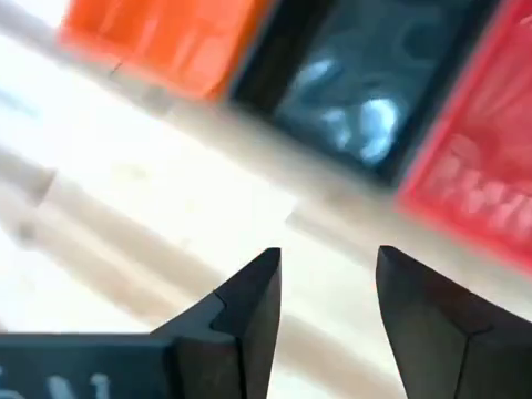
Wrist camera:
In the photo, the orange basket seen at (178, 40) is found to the left of the gripper.
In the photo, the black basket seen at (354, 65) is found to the right of the gripper.
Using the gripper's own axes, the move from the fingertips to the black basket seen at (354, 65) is 3.5 cm right, 5.6 cm up and 18.4 cm forward.
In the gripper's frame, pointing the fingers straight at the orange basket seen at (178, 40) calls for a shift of 8.5 cm left and 7.2 cm up.
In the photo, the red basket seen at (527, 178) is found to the right of the gripper.
